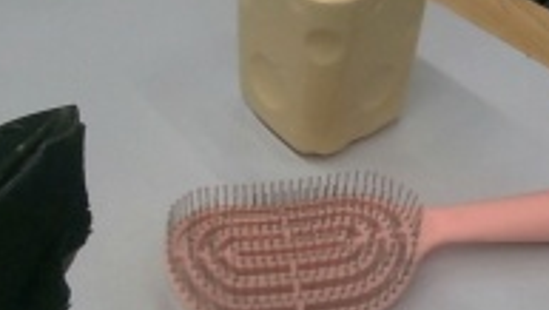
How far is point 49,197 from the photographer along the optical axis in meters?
0.08

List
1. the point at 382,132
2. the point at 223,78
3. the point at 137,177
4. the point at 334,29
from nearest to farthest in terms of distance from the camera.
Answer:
the point at 334,29 < the point at 137,177 < the point at 382,132 < the point at 223,78

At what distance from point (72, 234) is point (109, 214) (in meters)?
0.24

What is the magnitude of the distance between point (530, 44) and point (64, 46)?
34.6 centimetres

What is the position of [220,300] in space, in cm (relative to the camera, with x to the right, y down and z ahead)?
(-2.4, 6.4, 28.3)

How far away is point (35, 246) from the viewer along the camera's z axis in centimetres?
7.8

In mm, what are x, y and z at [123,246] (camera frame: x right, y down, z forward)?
(-75, 45, 313)

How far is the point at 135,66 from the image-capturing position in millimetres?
411

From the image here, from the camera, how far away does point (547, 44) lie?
0.47 metres

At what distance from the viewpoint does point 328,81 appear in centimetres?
30.7

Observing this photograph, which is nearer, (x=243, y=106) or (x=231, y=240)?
(x=231, y=240)

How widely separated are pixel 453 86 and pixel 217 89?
15.4cm

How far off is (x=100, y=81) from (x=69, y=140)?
329 mm

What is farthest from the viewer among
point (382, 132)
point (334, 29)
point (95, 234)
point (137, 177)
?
point (382, 132)

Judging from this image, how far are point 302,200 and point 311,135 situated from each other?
0.04 metres

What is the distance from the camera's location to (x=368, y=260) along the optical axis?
0.29 metres

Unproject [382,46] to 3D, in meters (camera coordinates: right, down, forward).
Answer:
(0.055, -0.055, 0.313)

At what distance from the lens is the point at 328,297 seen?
286 millimetres

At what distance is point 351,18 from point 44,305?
0.23 m

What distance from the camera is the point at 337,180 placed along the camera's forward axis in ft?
1.13

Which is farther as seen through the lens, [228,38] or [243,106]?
[228,38]

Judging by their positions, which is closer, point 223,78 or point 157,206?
point 157,206

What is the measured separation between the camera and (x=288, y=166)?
0.35 meters
